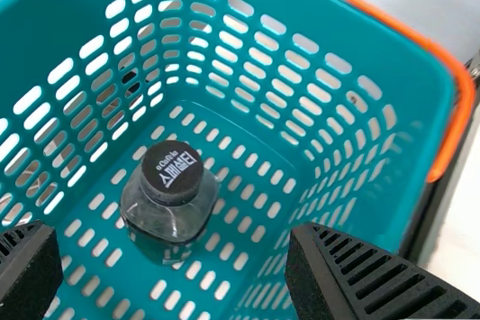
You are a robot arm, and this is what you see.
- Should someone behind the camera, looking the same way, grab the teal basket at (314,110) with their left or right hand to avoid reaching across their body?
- Right.
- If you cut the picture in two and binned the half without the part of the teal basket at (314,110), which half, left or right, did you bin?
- Left.
